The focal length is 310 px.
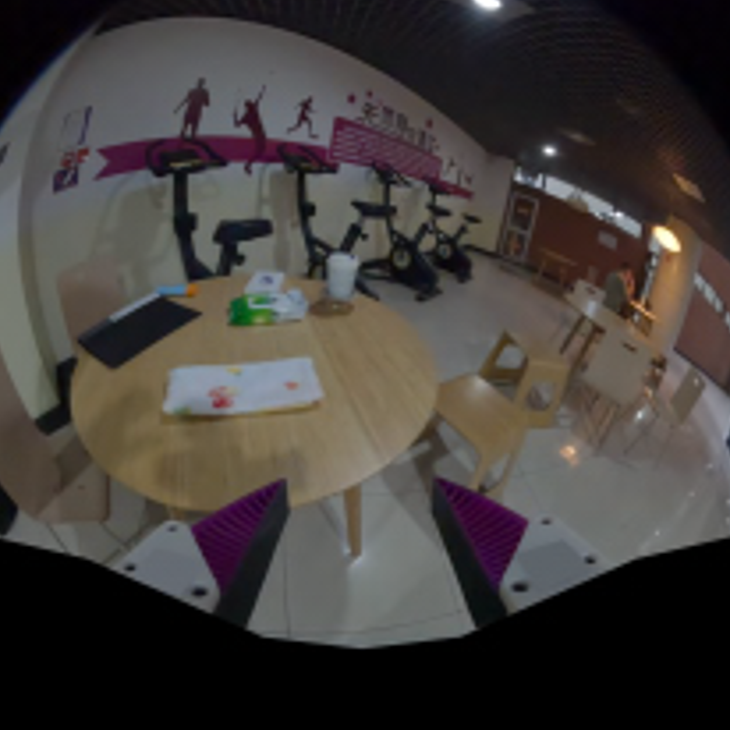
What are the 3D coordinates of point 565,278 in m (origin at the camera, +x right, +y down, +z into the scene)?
(4.624, -2.010, 5.860)

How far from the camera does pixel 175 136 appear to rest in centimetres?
135.3

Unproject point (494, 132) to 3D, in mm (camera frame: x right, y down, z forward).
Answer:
(2386, -4263, 4073)

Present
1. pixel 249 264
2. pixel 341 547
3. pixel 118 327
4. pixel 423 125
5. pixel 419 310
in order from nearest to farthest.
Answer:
pixel 118 327
pixel 341 547
pixel 249 264
pixel 419 310
pixel 423 125

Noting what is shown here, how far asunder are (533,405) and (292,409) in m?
2.045

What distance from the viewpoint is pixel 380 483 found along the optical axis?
1324mm

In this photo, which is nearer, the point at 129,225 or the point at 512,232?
the point at 129,225

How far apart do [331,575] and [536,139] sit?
645.0 centimetres

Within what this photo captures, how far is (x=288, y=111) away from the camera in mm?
1931

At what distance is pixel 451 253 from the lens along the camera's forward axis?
14.278 feet

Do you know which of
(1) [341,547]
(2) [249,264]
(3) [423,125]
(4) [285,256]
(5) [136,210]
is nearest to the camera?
(1) [341,547]

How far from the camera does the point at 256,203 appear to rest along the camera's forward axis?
7.435ft

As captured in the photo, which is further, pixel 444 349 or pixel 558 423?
pixel 444 349

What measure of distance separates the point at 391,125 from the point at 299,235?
1.952 meters

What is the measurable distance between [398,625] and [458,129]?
20.736 ft

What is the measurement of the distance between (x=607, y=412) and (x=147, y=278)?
12.837 ft

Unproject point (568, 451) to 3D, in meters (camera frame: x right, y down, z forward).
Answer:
(1.343, 0.567, 1.657)

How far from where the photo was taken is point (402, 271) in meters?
3.533

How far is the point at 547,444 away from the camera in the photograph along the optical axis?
1705mm

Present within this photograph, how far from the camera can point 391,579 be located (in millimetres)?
946

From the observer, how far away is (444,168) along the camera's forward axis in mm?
4428

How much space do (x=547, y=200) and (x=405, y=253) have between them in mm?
4956

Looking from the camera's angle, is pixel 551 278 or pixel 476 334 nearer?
pixel 476 334
